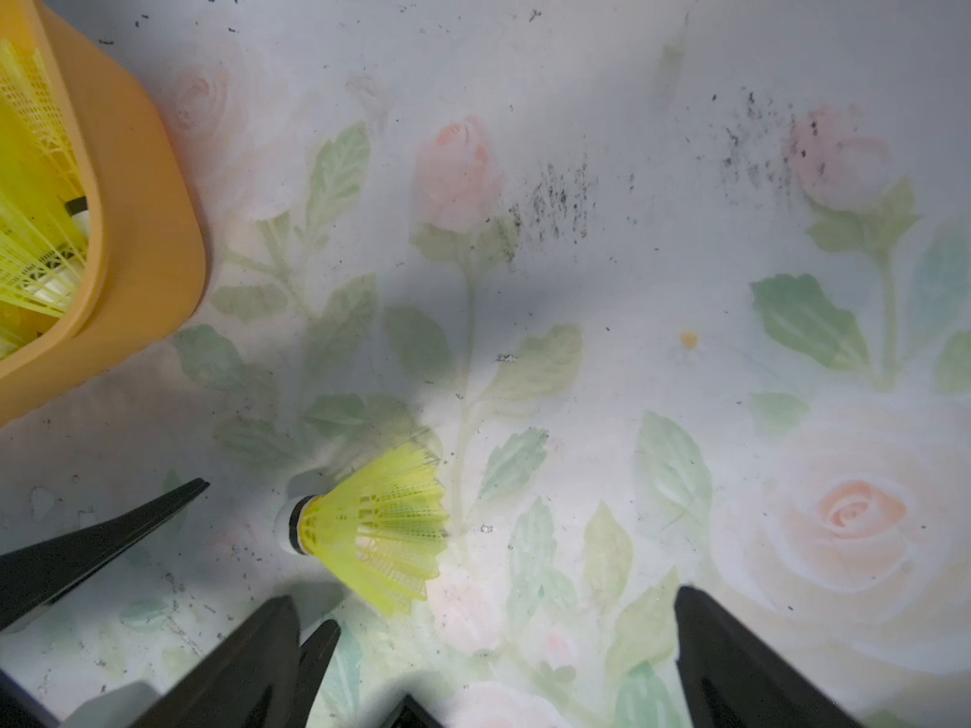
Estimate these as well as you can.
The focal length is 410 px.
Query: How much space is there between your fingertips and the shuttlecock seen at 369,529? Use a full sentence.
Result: The distance from the fingertips to the shuttlecock seen at 369,529 is 0.118 meters.
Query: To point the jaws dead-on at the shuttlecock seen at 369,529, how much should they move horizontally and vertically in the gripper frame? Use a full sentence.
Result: The sideways and vertical offset from the gripper's axis to the shuttlecock seen at 369,529 is 0.052 meters left and 0.063 meters down.
